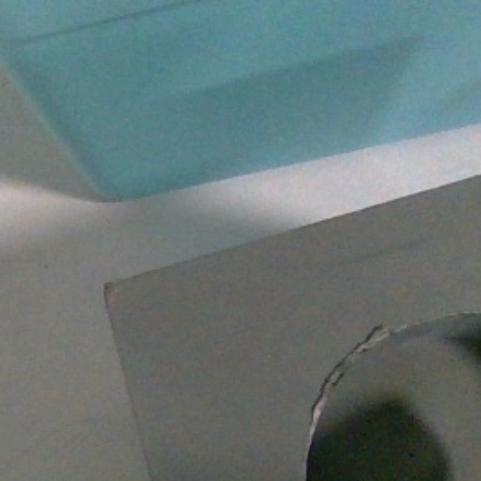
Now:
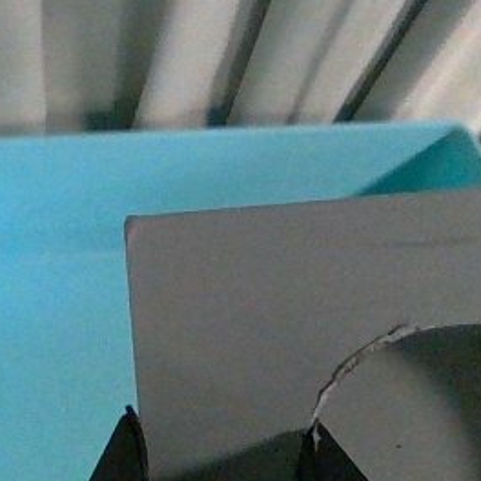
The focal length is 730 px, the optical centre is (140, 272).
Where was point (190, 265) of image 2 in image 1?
moved
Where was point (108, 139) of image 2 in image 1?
out of view
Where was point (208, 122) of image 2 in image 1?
out of view
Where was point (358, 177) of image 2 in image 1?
out of view
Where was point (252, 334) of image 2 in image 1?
moved
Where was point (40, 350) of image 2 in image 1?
out of view
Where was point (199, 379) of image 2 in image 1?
moved
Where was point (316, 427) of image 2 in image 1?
on the gripper
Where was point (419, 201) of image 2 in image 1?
moved
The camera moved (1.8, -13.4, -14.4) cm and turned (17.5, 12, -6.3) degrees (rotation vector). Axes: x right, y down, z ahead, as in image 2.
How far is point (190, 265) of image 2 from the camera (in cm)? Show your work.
In image 1: it moved, so can't triangulate
Estimated depth ≈ 10.1 cm
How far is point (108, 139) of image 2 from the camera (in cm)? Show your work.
In image 1: out of view, so can't triangulate
Estimated depth ≈ 39.6 cm
